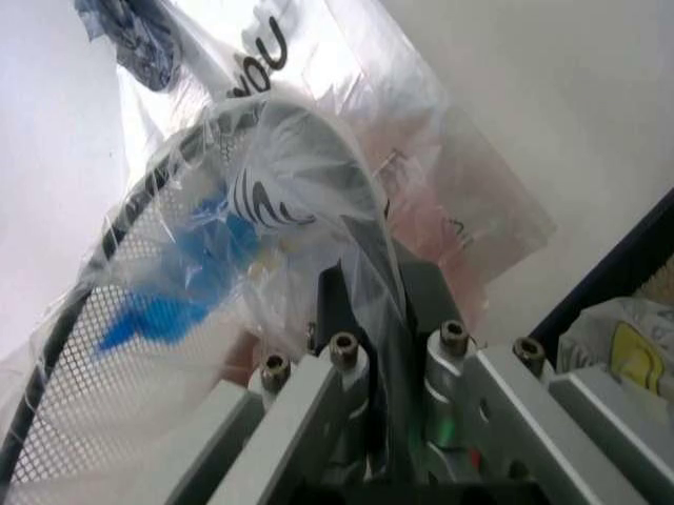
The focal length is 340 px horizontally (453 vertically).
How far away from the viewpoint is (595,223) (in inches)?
14.89

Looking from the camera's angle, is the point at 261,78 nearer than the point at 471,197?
No

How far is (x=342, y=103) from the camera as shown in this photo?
10.88 inches

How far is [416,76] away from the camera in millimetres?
244

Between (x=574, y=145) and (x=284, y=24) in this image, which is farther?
(x=574, y=145)

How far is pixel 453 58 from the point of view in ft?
1.108

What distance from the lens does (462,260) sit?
0.285 metres

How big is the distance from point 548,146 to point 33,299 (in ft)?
2.141

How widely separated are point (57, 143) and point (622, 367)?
609 millimetres

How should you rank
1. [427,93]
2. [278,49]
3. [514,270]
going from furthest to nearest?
1. [514,270]
2. [278,49]
3. [427,93]

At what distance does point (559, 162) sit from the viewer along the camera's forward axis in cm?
36.1

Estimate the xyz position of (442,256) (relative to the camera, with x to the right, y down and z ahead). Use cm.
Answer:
(9.2, 0.1, 29.2)

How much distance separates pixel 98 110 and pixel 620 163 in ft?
1.858

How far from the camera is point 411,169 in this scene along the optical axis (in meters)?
0.273

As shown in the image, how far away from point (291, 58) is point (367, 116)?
7.2 cm

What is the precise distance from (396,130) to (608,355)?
0.261 metres

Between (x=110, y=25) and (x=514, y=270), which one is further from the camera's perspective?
(x=514, y=270)

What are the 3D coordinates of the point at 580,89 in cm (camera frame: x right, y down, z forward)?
(24.7, -12.5, 34.0)

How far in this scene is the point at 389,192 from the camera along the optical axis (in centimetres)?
29.2

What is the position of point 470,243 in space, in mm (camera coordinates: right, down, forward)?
(110, -7, 276)

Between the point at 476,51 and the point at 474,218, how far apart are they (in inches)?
5.90

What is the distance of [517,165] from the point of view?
36.5 centimetres

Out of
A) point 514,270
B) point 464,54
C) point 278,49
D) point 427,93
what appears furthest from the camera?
point 514,270
